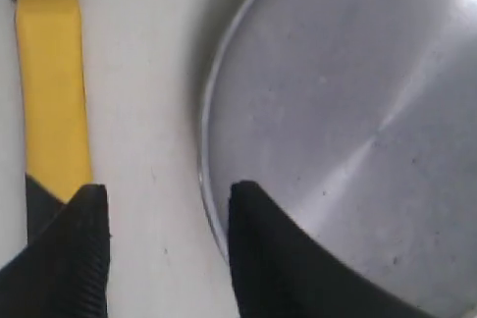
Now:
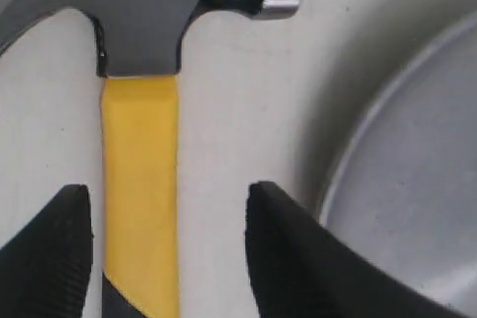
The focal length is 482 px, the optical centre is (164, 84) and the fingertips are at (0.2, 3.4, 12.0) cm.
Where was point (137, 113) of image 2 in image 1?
[46, 23]
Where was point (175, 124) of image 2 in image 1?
[79, 34]
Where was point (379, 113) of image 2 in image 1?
[241, 22]
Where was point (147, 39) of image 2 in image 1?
out of view
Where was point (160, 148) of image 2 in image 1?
[68, 53]
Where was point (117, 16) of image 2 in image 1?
out of view
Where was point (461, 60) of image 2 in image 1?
out of view
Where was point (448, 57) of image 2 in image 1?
out of view
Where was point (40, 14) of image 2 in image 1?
out of view
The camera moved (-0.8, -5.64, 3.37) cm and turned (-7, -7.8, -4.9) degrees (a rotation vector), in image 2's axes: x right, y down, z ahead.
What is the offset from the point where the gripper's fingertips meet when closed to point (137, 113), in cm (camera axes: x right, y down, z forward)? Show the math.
In image 1: (46, 23)
Lens distortion: small
With the camera's turn undone = (46, 23) rotated by (7, 7.8, 4.9) degrees = (120, -43)
Disparity in y = -43 - 113 = -156 px
Pixels from centre = -43 - 84 = -127 px
Depth = (focal length * move down - pixels from centre * move ahead) / disparity = (482 * (-5.64) - (-127) * 3.37) / (-156) = (-2718.48 - (-427.99)) / (-156) = -2290.49 / (-156) = 14.7 cm
Right of the camera = (x - centre x) * depth / focal length = (137 - 164) * 14.7 / 482 = -0.8 cm
Down from the camera = (y - centre y) * depth / focal length = (113 - 84) * 14.7 / 482 = 0.9 cm
Offset = (right, down, depth) - fingertips = (-0.8, 0.9, 14.7) - (0.2, 3.4, 12.0) = (-1.0, -2.5, 2.7) cm
Would the fingertips close on that exact spot? no
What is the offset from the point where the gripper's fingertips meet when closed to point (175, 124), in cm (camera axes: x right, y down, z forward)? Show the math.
In image 1: (79, 34)
Lens distortion: small
With the camera's turn undone = (79, 34) rotated by (7, 7.8, 4.9) degrees = (152, -30)
Disparity in y = -30 - 124 = -154 px
Pixels from centre = -30 - 84 = -114 px
Depth = (focal length * move down - pixels from centre * move ahead) / disparity = (482 * (-5.64) - (-114) * 3.37) / (-154) = (-2718.48 - (-384.18)) / (-154) = -2334.3 / (-154) = 15.2 cm
Right of the camera = (x - centre x) * depth / focal length = (175 - 164) * 15.2 / 482 = 0.3 cm
Down from the camera = (y - centre y) * depth / focal length = (124 - 84) * 15.2 / 482 = 1.3 cm
Offset = (right, down, depth) - fingertips = (0.3, 1.3, 15.2) - (0.2, 3.4, 12.0) = (0.1, -2.1, 3.2) cm
Would the fingertips close on that exact spot? no
